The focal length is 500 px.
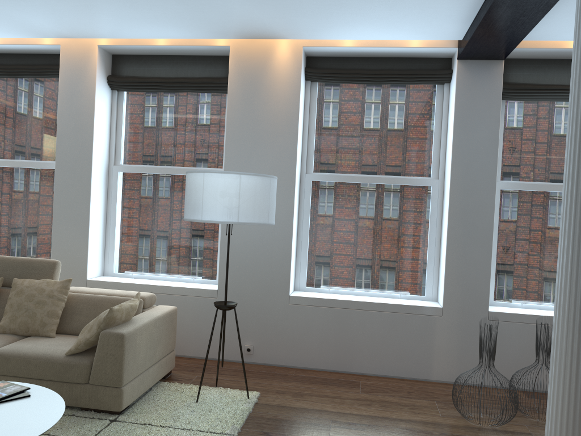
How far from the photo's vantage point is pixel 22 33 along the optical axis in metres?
4.73

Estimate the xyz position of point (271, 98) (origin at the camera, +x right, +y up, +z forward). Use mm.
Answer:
(-178, 1121, 4724)

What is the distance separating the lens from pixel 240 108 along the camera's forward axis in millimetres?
4768

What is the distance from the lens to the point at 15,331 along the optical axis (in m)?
3.92

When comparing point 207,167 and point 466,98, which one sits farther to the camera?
point 207,167

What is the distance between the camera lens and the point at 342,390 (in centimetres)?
420

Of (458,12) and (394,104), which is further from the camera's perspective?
(394,104)

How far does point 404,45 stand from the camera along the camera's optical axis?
4544 millimetres

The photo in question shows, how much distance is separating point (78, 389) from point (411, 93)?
3.84 metres

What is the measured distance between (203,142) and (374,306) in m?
2.38

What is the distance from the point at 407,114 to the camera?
4.91m

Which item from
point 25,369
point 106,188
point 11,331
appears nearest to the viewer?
point 25,369

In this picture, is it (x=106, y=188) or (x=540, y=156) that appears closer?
(x=540, y=156)

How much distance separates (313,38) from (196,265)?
250 cm

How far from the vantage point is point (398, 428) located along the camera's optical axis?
3.50m

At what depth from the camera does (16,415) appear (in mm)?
2462

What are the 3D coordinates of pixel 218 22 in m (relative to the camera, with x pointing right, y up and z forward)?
(-0.60, 1.62, 4.18)

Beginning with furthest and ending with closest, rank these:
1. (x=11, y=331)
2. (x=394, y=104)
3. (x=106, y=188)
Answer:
(x=106, y=188) → (x=394, y=104) → (x=11, y=331)

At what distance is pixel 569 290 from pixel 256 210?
2.08m

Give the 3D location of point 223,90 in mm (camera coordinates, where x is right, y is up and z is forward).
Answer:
(-676, 1282, 5063)

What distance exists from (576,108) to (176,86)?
12.8ft

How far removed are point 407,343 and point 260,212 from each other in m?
1.98

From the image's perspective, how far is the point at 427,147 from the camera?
4889 millimetres
